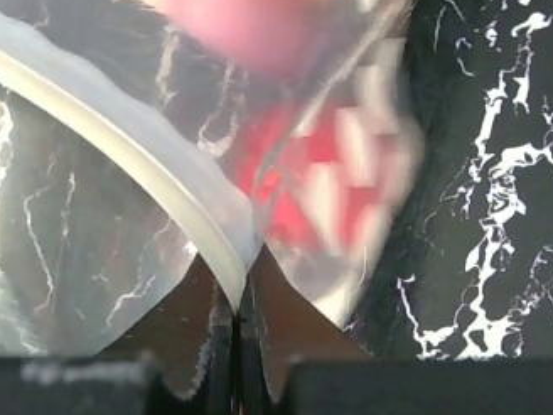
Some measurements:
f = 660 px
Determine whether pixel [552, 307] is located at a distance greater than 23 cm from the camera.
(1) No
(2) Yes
2
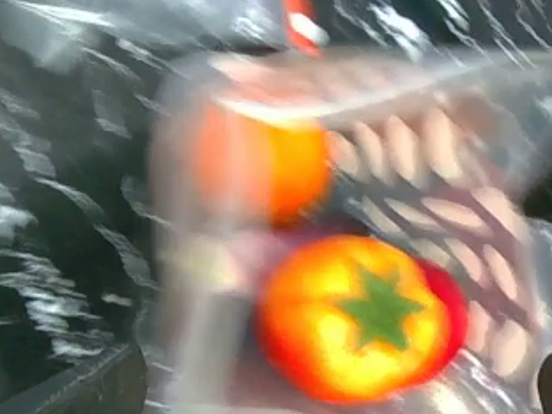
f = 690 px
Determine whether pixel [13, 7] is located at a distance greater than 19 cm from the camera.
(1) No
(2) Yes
2
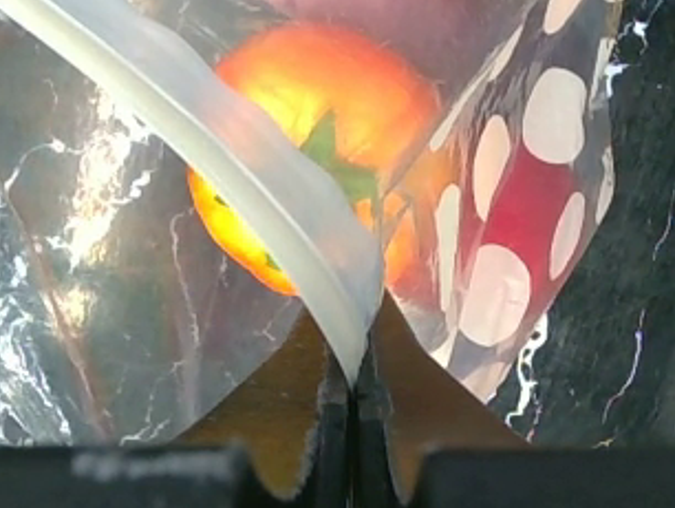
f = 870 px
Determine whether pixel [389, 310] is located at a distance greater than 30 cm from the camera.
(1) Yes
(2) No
2
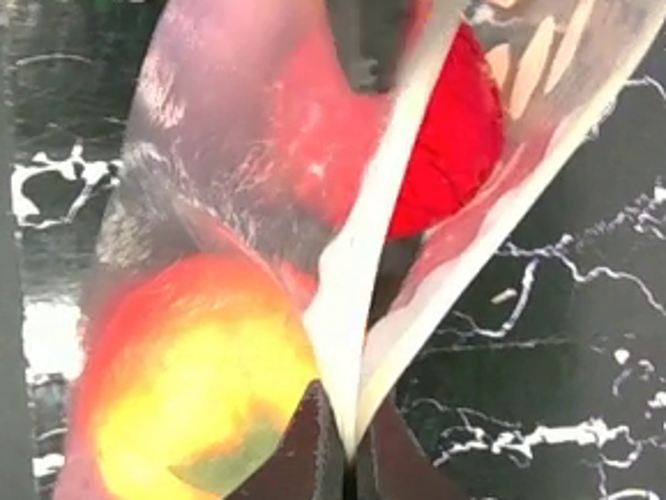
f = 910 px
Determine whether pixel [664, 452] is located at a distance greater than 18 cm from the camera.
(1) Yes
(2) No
1
